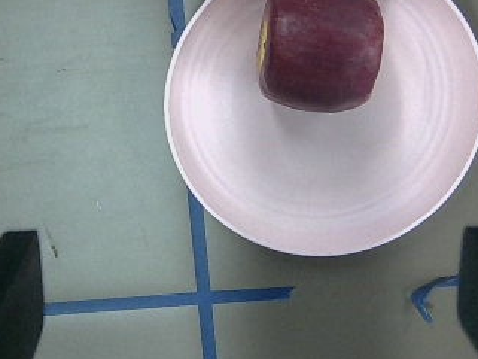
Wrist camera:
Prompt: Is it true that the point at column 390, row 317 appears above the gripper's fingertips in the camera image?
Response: No.

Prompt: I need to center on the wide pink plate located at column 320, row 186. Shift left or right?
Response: Easy: right.

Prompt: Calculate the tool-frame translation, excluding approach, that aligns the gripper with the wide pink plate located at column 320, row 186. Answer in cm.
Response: The sideways and vertical offset from the gripper's axis to the wide pink plate located at column 320, row 186 is 6 centimeters to the right and 10 centimeters down.

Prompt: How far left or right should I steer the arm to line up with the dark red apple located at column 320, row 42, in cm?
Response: Something like 5 centimeters to the right.

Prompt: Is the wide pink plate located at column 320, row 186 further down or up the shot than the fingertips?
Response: In the shot, the wide pink plate located at column 320, row 186 appears further up.

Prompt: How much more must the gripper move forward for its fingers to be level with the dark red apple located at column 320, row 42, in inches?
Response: The dark red apple located at column 320, row 42 is 9 inches ahead.

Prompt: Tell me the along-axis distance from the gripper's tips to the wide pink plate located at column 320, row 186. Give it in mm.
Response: 292 millimeters from the fingertips.

